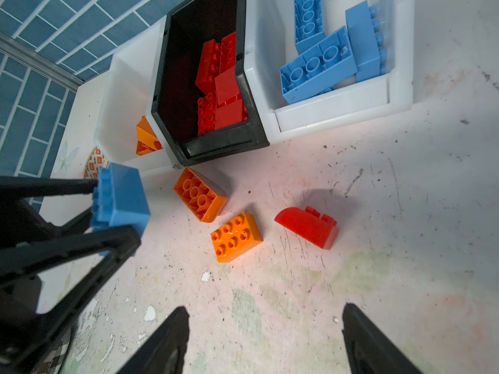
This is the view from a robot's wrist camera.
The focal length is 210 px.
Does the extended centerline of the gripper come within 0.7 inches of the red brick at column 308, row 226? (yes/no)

No.

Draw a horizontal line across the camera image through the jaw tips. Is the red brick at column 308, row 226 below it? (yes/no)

No.

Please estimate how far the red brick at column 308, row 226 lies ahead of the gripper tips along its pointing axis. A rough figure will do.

8 centimeters forward.

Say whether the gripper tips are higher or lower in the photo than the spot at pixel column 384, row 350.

Higher.

